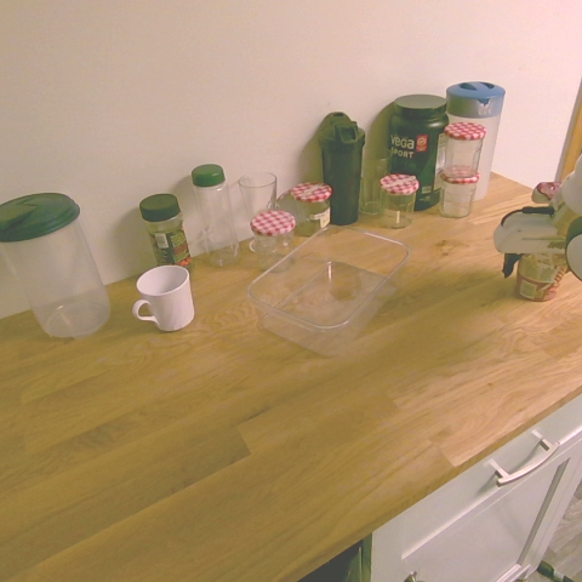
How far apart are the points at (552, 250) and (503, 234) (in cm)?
9.1
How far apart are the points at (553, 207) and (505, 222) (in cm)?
6.6
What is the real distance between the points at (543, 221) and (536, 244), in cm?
4.8
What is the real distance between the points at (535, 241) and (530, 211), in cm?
6.3
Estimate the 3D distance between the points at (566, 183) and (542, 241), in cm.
10.4
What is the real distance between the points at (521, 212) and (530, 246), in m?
0.078
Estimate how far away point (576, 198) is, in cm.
63.0
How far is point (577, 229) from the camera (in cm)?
54.2
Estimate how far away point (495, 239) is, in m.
0.746
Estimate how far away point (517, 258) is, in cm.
78.0
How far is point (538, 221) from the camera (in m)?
0.692
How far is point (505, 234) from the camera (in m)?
0.716
